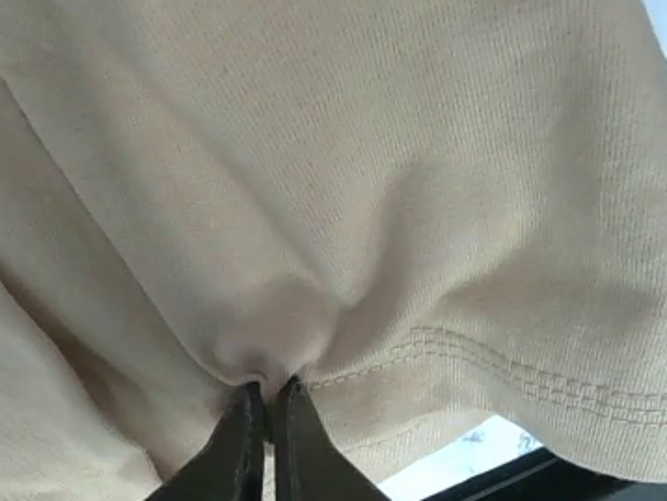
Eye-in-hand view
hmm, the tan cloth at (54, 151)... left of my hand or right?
left
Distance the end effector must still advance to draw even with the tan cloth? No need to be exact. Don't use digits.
one centimetre
